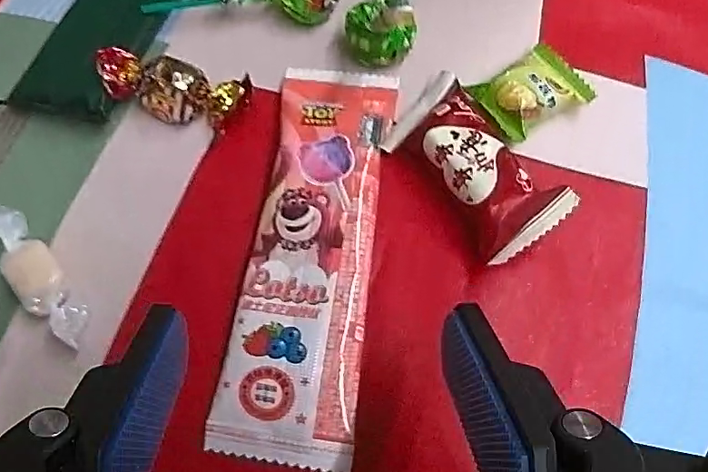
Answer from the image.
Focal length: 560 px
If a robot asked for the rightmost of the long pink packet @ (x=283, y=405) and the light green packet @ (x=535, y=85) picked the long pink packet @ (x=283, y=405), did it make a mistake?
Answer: yes
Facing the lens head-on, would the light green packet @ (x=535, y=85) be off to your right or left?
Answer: left
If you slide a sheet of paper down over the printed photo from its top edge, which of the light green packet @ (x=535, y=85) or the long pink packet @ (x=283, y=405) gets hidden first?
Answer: the light green packet
